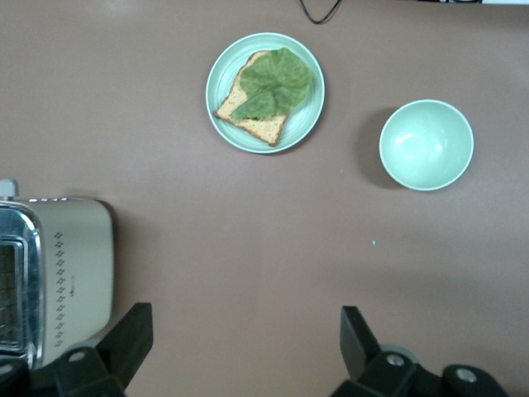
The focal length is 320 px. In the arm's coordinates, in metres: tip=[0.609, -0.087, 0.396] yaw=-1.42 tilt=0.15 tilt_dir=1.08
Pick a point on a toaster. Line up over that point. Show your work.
Toaster: pixel (55, 240)
Spot straight below the gripper: (289, 237)
Offset right in the image ≈ -0.320 m
Offset up in the image ≈ 0.014 m
Image right, in the arm's axes = (cos(yaw), sin(yaw)) = (cos(-1.42), sin(-1.42)) = (0.150, -0.989)
Image up, in the arm's axes = (-sin(yaw), cos(yaw)) = (0.989, 0.150)
Move = offset right × image right + offset up × image up = -0.320 × (0.150, -0.989) + 0.014 × (0.989, 0.150) = (-0.034, 0.319) m
Target = tip + move = (0.609, -0.087) + (-0.034, 0.319) = (0.575, 0.232) m
Length of the move = √((-0.034)² + 0.319²) = 0.321 m
Already lined up (within 0.02 m)? 0.321 ≥ 0.02, so no
